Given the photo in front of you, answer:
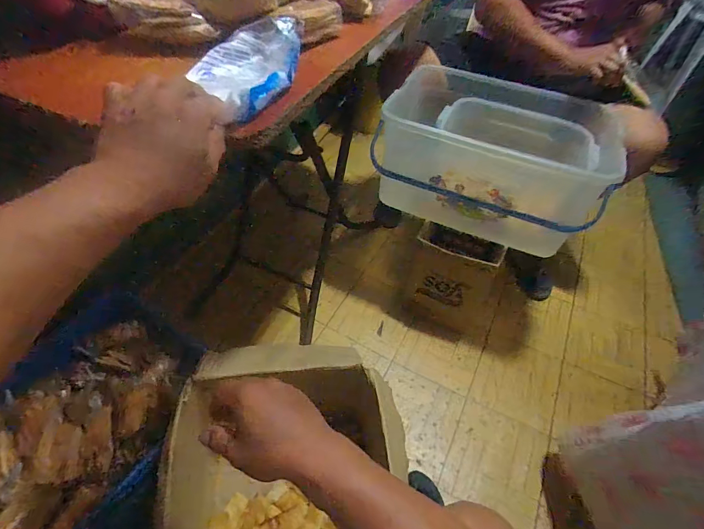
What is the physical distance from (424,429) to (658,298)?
2.624ft

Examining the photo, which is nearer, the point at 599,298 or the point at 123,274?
the point at 123,274

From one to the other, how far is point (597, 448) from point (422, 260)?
53.8 cm

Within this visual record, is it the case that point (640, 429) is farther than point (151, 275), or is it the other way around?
point (151, 275)

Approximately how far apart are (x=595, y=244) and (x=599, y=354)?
412 mm

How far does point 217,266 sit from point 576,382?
3.229 feet

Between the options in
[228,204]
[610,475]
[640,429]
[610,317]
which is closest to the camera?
[640,429]

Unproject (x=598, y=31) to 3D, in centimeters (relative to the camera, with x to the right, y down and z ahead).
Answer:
(54.7, -51.7, 82.9)

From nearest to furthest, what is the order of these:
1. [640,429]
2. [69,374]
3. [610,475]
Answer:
1. [640,429]
2. [610,475]
3. [69,374]

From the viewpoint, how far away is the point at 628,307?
43.47 inches

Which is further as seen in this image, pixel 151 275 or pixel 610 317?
pixel 610 317

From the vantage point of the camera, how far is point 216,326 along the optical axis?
38.53 inches

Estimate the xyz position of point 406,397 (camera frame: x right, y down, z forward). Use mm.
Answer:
(133, 324, 909)

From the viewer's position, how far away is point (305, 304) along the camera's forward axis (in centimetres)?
103.7

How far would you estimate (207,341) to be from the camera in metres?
0.964

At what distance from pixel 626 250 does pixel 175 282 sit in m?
1.357

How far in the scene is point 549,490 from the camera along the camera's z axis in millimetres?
801

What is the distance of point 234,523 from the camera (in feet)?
2.285

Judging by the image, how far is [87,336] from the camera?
828mm

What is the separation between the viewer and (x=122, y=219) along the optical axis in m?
0.269

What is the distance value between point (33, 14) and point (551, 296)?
1.246 m

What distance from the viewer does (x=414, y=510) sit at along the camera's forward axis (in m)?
0.298

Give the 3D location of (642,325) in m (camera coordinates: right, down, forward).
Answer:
(0.833, 0.176, 1.072)
